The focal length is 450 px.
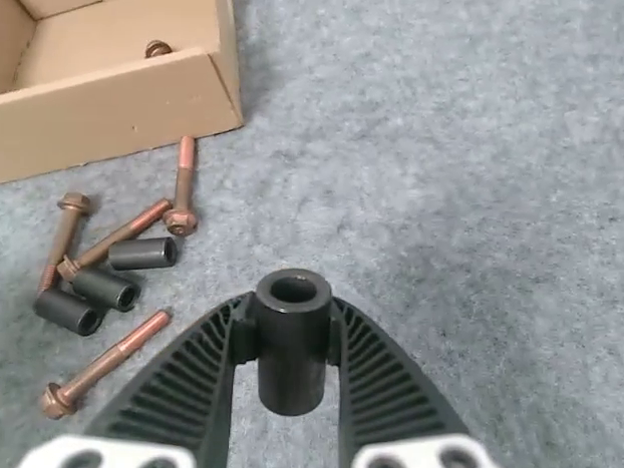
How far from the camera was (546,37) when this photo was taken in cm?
30.7

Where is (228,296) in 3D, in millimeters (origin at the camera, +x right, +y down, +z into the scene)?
(-48, 36, 261)

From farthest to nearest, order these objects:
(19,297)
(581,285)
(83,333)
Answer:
(19,297), (83,333), (581,285)

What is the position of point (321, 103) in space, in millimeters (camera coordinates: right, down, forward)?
(7, -91, 314)

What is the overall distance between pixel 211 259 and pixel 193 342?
6.87 inches

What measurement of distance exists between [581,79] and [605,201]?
0.296 ft

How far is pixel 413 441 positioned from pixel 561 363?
0.173 metres

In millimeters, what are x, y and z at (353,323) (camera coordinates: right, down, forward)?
(11, 23, 114)

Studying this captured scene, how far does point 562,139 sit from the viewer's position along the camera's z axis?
26.9 cm

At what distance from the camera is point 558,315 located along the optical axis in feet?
0.740

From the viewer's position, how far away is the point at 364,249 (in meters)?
0.260

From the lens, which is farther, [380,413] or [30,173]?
[30,173]

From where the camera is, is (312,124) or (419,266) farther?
(312,124)

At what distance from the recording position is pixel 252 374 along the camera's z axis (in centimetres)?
23.9

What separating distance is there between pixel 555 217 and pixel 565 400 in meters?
0.096

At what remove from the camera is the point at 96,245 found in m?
0.278

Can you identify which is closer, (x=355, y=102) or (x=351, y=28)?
(x=355, y=102)

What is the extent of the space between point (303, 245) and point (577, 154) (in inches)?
6.64

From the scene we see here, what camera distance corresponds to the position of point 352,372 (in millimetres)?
100

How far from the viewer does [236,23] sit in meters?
0.368

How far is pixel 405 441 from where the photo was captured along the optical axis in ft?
0.257

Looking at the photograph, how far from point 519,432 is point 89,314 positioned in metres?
0.229

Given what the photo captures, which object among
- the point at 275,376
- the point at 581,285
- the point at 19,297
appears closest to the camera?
the point at 275,376
